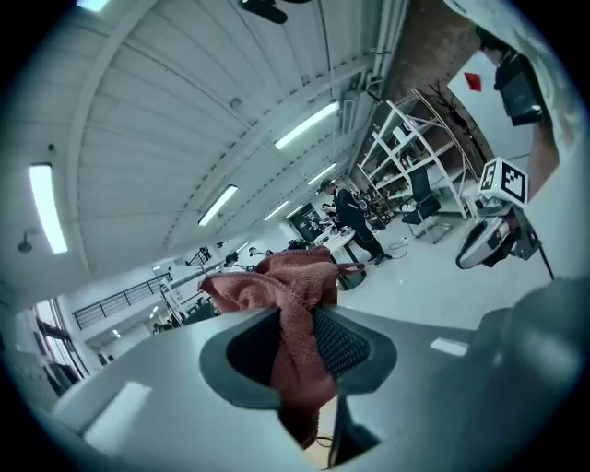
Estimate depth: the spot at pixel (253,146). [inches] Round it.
73 in or so.

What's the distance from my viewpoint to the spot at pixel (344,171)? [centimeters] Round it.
Maybe 446 cm.

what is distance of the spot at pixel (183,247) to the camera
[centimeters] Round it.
322 cm or so.

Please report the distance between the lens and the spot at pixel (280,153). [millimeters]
Roughly 2817 mm.

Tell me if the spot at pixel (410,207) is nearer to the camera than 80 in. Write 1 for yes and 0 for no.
0

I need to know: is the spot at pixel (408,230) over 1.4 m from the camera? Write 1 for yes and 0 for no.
1

